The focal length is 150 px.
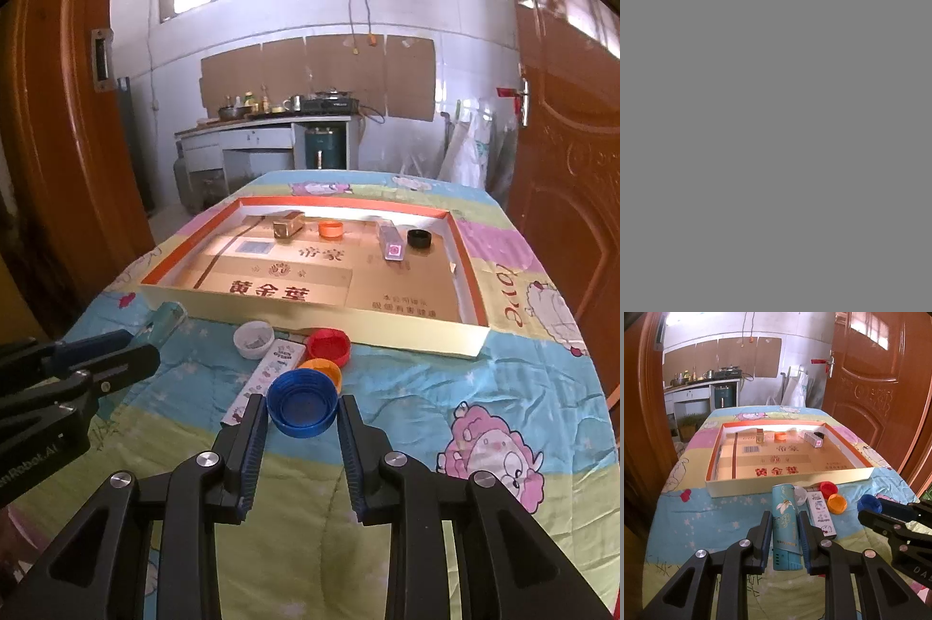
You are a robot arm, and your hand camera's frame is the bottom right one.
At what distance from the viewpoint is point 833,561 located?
5.8 cm

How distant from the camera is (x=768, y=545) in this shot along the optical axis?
0.084m

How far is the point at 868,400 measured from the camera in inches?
24.61

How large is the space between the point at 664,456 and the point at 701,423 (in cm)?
168.5

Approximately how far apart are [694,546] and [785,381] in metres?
2.199

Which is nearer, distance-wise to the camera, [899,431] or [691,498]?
[691,498]

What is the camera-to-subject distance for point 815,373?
1730mm

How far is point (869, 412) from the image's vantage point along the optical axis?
64.3 cm

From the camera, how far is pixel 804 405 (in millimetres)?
1462

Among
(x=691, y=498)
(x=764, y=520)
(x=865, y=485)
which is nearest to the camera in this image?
(x=764, y=520)

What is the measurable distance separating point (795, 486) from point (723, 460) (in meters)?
0.142

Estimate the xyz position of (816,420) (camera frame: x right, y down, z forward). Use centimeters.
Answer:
(15.1, -18.2, 54.0)

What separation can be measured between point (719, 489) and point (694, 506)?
0.047m

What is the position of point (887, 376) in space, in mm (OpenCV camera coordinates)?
(517, -455, 452)

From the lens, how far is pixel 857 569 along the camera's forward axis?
0.056 m

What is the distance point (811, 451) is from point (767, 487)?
0.492 ft

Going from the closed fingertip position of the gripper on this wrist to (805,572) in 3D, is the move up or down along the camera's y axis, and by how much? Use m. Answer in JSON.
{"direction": "down", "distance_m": 0.070}

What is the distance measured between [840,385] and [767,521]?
1.051 metres

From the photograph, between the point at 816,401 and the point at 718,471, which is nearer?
the point at 718,471

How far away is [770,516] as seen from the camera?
0.368ft

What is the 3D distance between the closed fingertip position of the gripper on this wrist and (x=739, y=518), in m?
0.079

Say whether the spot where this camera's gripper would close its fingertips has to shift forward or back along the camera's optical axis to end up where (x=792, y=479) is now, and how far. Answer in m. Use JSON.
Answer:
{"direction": "forward", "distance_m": 0.084}

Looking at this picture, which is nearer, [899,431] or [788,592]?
[788,592]

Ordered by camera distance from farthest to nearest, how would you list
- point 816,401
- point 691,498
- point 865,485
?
point 816,401 → point 865,485 → point 691,498

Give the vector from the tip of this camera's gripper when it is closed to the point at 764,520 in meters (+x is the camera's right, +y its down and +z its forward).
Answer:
(-0.017, -0.004, -0.025)

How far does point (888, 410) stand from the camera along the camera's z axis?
20.06 inches

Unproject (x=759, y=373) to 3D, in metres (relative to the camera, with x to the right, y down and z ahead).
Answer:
(-0.284, -1.330, 1.765)
